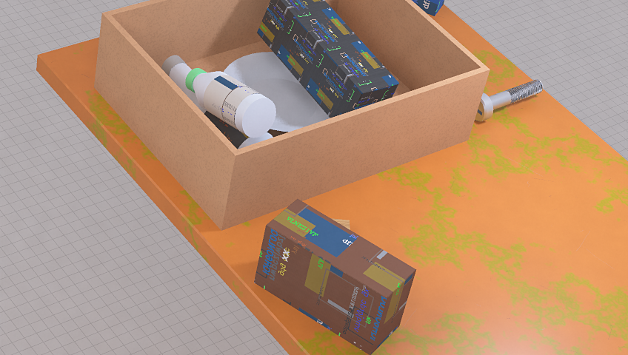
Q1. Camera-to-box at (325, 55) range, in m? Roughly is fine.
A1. 2.1 meters, roughly.

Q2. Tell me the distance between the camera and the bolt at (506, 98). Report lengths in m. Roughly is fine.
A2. Its depth is about 2.2 meters.

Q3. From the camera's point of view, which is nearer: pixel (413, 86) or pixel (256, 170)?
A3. Should be pixel (256, 170).

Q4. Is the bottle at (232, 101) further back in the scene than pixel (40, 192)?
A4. no

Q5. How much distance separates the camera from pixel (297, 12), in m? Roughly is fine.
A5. The depth is 2.1 meters.

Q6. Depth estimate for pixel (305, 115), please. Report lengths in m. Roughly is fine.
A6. Somewhere near 2.1 meters.

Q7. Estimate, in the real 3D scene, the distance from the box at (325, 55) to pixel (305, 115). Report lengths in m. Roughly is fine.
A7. That's roughly 0.1 meters.

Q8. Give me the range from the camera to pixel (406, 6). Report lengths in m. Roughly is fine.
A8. About 2.2 meters.

